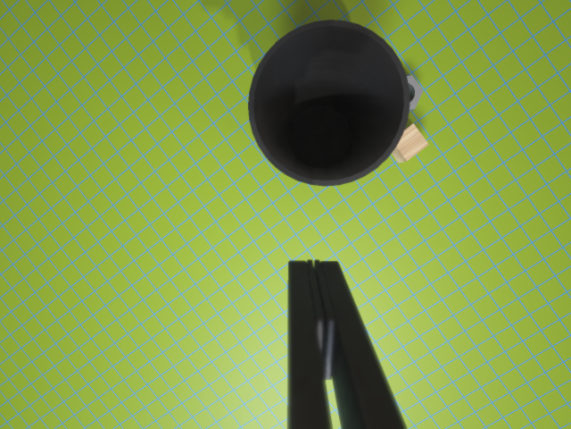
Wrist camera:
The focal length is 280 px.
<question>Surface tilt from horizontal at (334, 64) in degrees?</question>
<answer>82</answer>
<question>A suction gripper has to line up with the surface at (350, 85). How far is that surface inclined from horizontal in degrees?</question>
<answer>83</answer>
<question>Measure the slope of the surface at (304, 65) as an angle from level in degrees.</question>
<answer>82</answer>
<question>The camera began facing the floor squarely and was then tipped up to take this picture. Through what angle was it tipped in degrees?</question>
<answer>7</answer>
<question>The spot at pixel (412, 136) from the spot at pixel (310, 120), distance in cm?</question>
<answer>8</answer>
